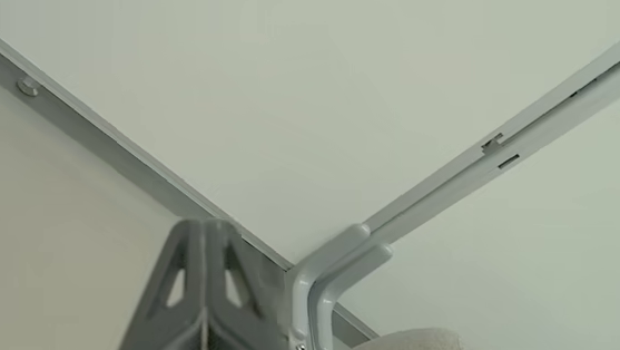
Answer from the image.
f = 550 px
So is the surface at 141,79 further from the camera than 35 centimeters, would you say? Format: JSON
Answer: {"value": true}
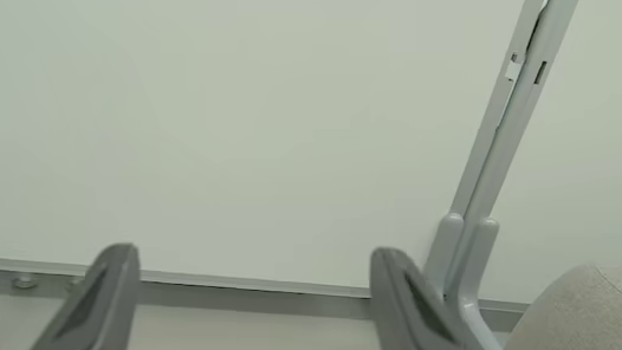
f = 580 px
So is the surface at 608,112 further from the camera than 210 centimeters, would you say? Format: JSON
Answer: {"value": false}
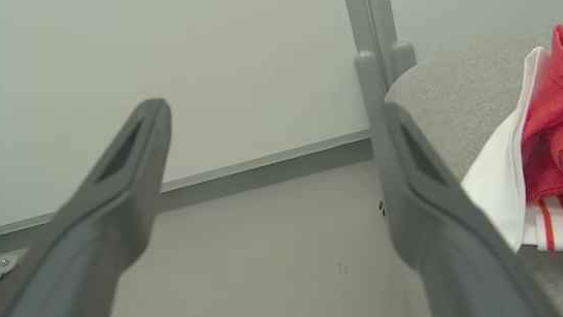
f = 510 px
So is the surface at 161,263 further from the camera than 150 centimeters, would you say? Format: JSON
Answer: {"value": false}
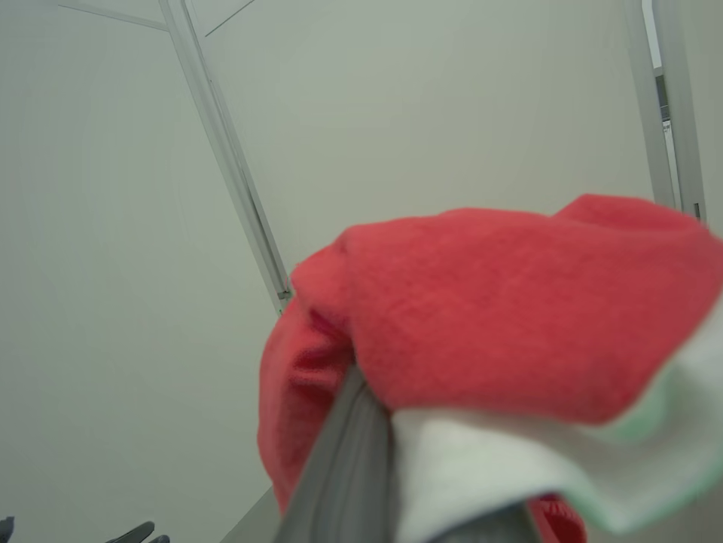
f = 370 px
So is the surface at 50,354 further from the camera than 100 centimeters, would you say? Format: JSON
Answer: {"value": false}
